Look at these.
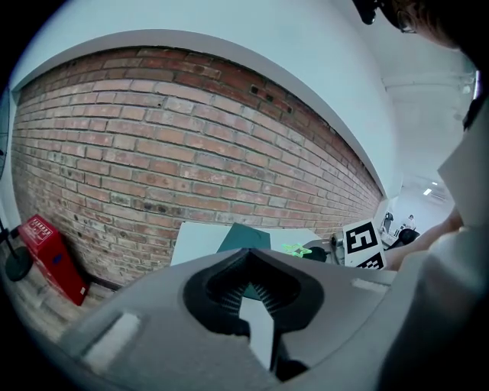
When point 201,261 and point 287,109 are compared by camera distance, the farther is point 287,109.
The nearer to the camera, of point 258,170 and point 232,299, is point 232,299.
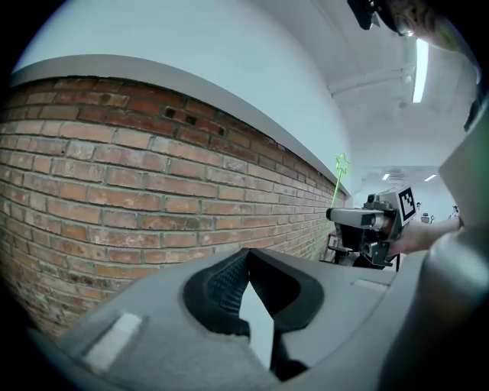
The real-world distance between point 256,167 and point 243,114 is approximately 9.2 in.
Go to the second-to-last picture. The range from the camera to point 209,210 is 19.4 in.
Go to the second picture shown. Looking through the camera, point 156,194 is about 11.6 in away.
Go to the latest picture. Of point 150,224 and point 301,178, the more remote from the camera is point 301,178.
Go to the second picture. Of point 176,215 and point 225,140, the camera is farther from point 225,140.
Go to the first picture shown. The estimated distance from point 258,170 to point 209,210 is 11.0 in.
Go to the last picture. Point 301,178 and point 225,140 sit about 23.8 in from each other.
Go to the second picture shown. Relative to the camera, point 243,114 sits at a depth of 14.6 in.
